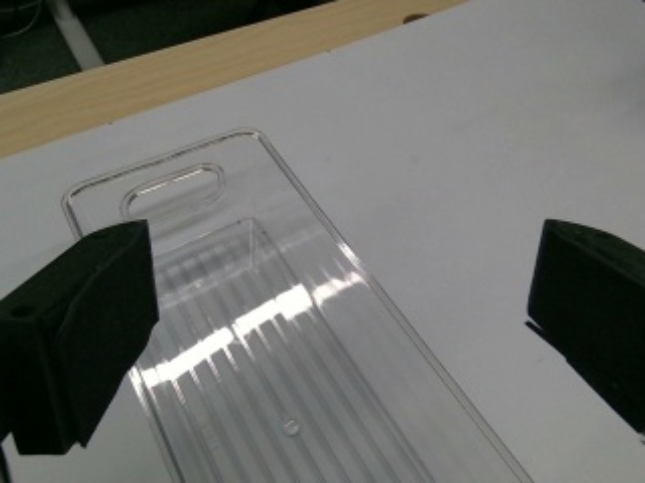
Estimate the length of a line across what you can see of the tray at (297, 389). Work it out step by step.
True size ~ 14.4 cm
Edge pixels: (160, 442), (372, 278)
Size in the image = sqrt((372 - 160)**2 + (442 - 278)**2) = 268 px
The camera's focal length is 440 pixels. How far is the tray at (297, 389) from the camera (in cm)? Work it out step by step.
Depth = focal length * true size / size in the image = 440 * 14.4 / 268 = 23.6 cm
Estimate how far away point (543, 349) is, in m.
0.253
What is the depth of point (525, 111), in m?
0.374
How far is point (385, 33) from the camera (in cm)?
42.1
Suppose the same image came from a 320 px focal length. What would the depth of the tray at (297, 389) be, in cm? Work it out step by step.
Depth = focal length * true size / size in the image = 320 * 14.4 / 268 = 17.2 cm
